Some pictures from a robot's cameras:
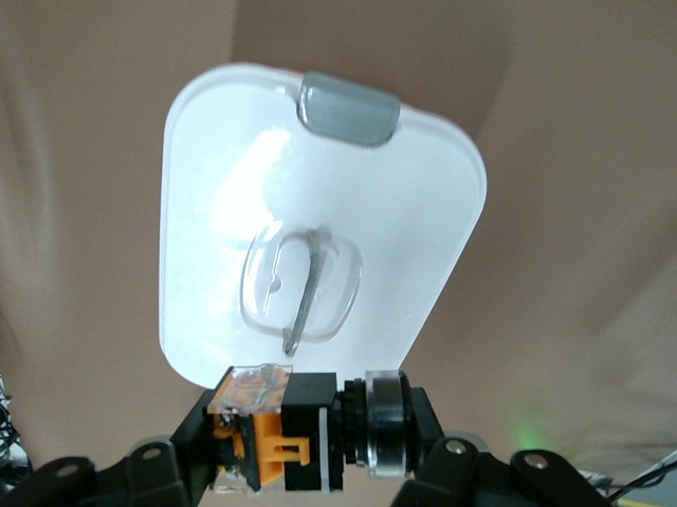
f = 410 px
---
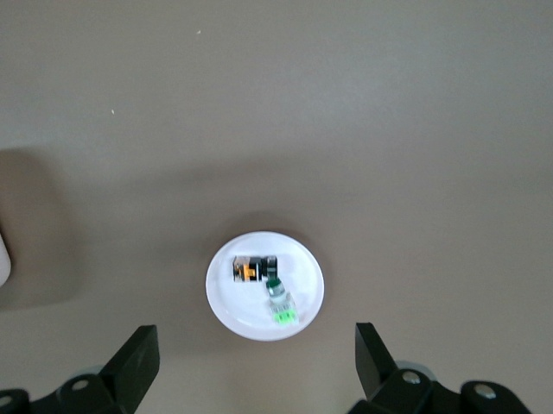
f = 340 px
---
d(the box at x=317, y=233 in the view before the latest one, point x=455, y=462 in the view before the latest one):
0.229m.
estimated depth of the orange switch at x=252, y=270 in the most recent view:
0.495m.
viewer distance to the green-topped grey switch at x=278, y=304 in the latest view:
0.519m.
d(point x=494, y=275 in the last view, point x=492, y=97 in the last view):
0.272m.
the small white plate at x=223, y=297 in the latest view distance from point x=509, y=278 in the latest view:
0.456m.
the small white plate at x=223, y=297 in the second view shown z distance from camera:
0.539m.
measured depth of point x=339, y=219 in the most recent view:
0.510m.
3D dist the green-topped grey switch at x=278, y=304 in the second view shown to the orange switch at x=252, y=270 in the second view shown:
0.074m.
